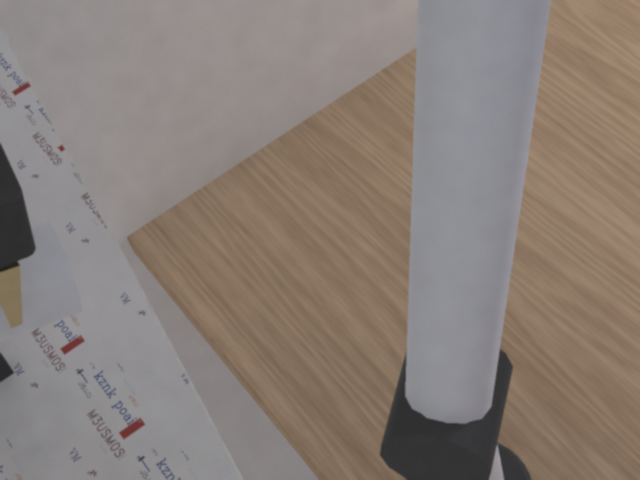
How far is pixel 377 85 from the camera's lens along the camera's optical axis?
4.363 ft

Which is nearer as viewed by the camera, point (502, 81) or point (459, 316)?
point (502, 81)

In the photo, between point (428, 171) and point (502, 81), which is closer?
point (502, 81)

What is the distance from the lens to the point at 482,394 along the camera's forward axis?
0.82 metres

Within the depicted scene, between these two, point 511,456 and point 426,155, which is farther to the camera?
point 511,456

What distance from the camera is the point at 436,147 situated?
0.62 metres

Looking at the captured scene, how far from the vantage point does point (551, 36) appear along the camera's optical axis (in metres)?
1.32

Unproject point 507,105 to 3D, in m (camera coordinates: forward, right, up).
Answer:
(0.590, 0.087, 0.063)

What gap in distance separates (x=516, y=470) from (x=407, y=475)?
135mm

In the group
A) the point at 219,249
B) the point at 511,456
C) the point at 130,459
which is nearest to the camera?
the point at 511,456

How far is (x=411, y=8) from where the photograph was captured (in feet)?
4.31

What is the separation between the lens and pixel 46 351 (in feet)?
7.00

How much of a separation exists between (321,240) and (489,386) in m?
0.42

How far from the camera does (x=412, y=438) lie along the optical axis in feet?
2.77

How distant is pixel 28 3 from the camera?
104.3cm

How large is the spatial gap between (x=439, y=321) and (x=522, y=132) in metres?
0.17

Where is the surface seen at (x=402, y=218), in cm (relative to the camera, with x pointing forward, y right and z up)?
(121.3, 7.9, 2.1)

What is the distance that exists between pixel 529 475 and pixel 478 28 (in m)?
0.53

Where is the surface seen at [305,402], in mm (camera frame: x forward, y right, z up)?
(1108, -13, -142)

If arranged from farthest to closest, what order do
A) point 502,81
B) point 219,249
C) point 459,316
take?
point 219,249 → point 459,316 → point 502,81

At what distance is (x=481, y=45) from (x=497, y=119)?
0.169 ft

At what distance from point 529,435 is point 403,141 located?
0.36 m

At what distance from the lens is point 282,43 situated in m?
1.24
